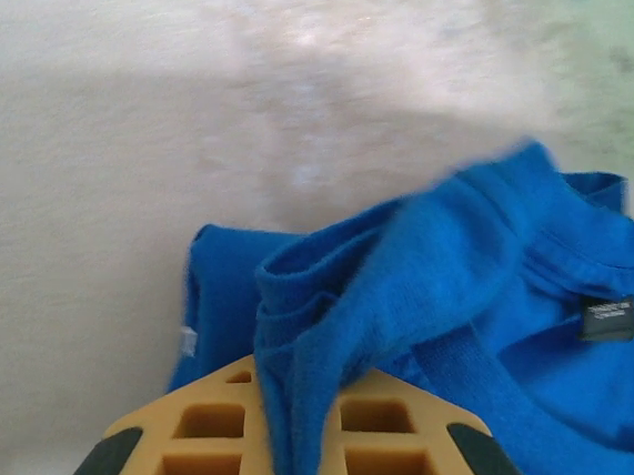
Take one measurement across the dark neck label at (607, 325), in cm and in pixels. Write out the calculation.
Physical size ≈ 1.2 cm
Edge pixels: (607, 299), (608, 341)
Size in the image = √((608 − 607)² + (341 − 299)²) = 42 px
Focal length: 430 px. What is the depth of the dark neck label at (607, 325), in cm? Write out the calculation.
Depth = focal length × physical size ÷ size in the image = 430 × 1.2 ÷ 42 = 12.3 cm
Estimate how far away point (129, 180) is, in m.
0.115
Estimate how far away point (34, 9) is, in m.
0.106
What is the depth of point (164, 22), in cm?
12.4
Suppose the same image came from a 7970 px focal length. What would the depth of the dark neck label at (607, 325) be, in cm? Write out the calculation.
Depth = focal length × physical size ÷ size in the image = 7970 × 1.2 ÷ 42 = 227.7 cm
